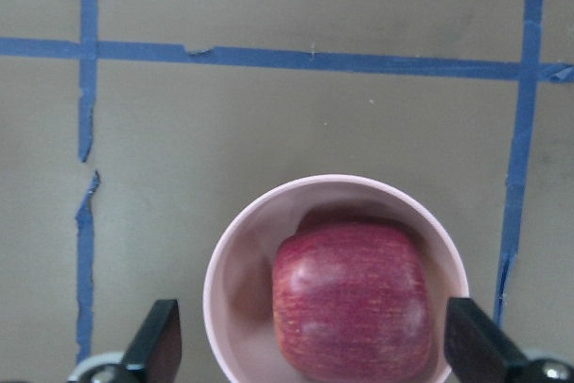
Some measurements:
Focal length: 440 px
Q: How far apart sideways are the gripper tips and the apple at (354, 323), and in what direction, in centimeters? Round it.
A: 2 to the right
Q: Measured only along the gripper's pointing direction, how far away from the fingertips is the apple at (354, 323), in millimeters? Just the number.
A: 25
